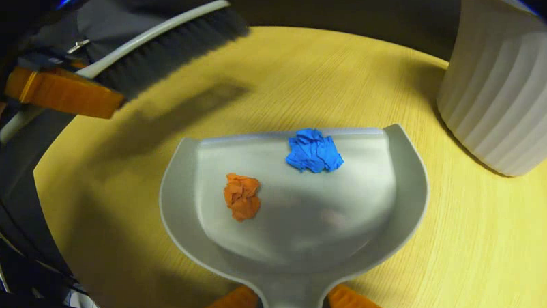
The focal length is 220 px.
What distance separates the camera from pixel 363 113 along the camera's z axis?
0.813 ft

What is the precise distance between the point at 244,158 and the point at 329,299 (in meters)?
0.149

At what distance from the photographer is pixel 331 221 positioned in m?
0.155

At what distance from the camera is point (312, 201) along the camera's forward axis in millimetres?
167

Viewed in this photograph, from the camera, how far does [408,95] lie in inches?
10.33

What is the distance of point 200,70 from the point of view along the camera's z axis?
394 mm

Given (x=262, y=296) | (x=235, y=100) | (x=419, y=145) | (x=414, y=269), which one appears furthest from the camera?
(x=235, y=100)

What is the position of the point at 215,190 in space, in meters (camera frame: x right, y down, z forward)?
(-0.052, 0.036, 0.186)

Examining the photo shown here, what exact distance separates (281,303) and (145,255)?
172mm

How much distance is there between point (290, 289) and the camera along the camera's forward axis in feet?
0.329

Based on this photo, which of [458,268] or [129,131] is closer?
[458,268]

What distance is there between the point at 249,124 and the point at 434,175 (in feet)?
0.722

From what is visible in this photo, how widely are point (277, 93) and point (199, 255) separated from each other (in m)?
0.248

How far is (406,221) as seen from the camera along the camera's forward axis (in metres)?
0.121

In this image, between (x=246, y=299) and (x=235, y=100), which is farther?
(x=235, y=100)

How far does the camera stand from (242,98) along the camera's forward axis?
0.301 m

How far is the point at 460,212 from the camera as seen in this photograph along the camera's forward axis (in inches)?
5.85

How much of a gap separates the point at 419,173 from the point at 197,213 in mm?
185

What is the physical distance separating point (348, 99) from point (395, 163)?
5.33 inches

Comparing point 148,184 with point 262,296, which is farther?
point 148,184

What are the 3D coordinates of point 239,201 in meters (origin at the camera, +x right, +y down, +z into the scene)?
(-0.028, 0.043, 0.172)

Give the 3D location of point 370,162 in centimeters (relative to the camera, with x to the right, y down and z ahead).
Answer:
(8.4, 0.6, 17.7)

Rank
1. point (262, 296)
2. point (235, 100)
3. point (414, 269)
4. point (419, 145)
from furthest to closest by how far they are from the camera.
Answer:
point (235, 100) > point (419, 145) > point (414, 269) > point (262, 296)
